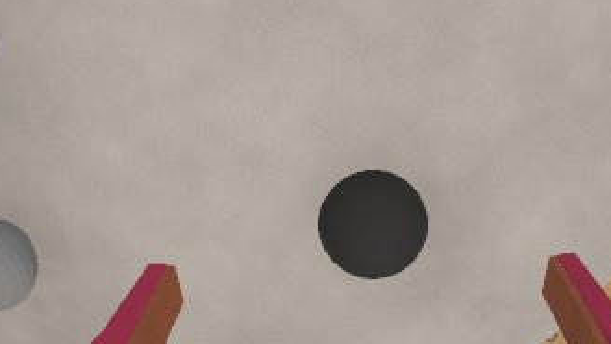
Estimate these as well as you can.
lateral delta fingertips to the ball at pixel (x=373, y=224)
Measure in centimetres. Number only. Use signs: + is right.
+0.4

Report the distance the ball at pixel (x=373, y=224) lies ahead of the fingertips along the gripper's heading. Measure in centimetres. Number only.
3.8

